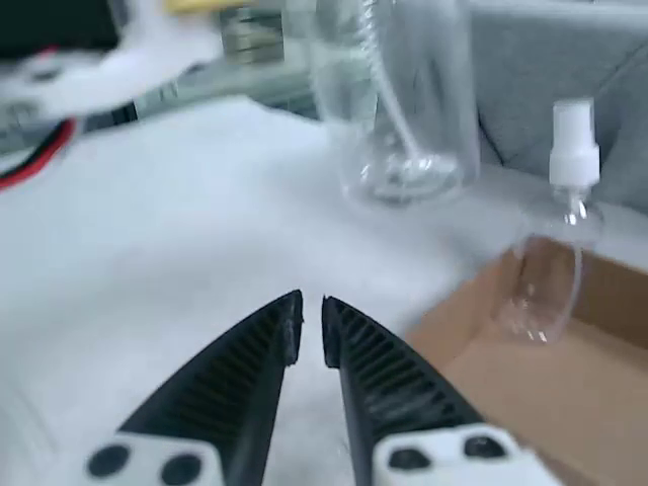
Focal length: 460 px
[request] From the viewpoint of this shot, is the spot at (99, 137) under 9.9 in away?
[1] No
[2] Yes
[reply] 1
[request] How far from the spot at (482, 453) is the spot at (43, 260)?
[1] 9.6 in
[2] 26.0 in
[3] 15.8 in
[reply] 3
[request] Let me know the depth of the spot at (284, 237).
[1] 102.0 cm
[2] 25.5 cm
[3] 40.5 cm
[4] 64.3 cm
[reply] 3
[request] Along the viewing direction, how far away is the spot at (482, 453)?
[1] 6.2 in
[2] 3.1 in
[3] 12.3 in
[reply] 2
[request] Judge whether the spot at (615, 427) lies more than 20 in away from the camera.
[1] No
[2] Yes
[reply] 1
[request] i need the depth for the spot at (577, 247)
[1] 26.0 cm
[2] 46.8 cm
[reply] 1
